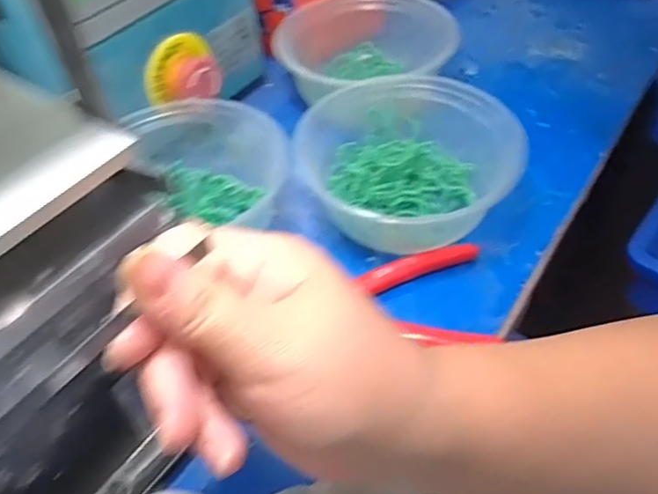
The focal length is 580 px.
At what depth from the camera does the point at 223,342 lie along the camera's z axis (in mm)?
170

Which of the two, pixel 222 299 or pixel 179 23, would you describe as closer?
pixel 222 299

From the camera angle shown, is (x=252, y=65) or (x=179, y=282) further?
(x=252, y=65)

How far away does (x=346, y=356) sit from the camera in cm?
17.7

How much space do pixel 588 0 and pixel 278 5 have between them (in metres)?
0.305

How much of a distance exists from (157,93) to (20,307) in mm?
264

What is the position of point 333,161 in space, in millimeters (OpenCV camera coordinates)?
(3, -59, 398)

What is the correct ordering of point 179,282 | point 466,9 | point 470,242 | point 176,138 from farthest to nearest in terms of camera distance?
point 466,9 → point 176,138 → point 470,242 → point 179,282

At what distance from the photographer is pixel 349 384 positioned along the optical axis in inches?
6.82

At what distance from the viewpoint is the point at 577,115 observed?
1.518 feet

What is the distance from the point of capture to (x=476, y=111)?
14.75 inches

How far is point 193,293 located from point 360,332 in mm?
54

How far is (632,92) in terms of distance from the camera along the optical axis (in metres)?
0.493

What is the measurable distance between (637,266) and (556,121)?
0.528ft

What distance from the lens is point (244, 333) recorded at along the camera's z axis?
17.2 centimetres

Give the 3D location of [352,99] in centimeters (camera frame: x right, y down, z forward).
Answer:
(1.6, -10.0, 39.4)

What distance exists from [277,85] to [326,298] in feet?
1.173

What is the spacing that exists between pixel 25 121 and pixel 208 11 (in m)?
0.267

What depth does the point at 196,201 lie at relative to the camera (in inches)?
15.19

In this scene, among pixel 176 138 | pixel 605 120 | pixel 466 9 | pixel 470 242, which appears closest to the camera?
pixel 470 242

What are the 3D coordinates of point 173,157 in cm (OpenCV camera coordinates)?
(-11.0, -6.4, 40.9)

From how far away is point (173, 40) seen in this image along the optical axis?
0.399 metres

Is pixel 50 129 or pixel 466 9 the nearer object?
pixel 50 129
